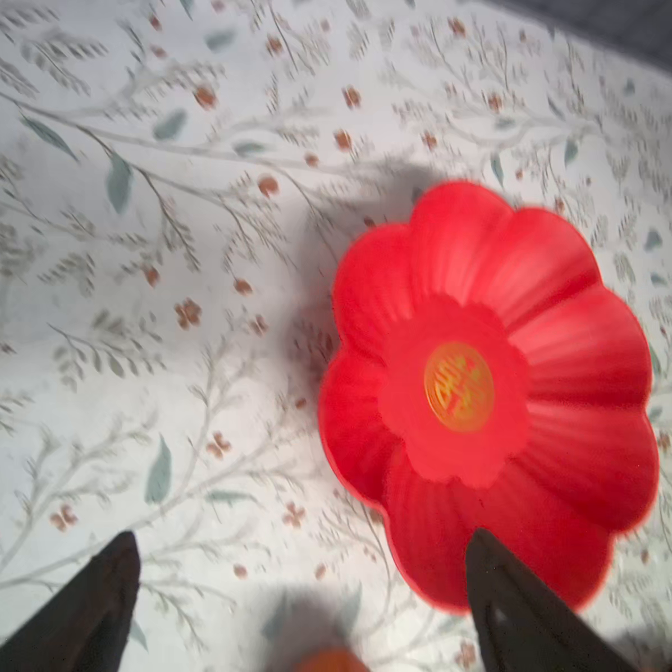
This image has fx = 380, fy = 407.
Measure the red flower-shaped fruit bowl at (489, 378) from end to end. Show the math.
Physical span ~ 24.1 cm
Edge pixels: (376, 229), (604, 575)
Span in the image = sqrt((604 - 376)**2 + (575 - 229)**2) = 414 px
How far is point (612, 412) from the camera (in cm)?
27.3
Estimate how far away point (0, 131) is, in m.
0.23
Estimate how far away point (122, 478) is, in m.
0.21
